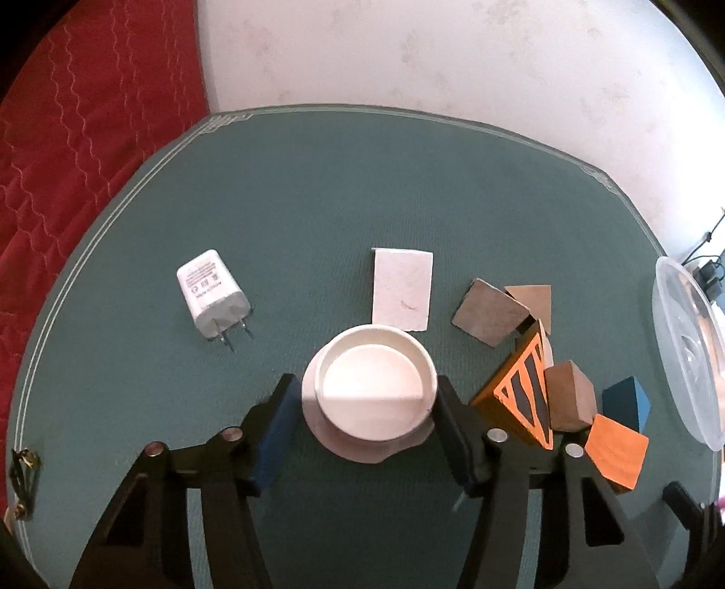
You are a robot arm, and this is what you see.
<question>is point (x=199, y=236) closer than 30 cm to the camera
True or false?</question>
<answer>true</answer>
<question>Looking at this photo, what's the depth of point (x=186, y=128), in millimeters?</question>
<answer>It's about 318 mm away.</answer>
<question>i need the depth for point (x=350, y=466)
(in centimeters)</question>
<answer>10.6 cm, roughly.</answer>
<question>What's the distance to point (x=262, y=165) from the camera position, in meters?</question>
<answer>Depth: 0.237 m.</answer>
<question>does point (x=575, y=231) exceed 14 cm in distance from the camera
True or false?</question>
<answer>true</answer>
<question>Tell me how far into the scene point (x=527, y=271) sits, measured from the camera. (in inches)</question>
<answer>6.9 in.</answer>
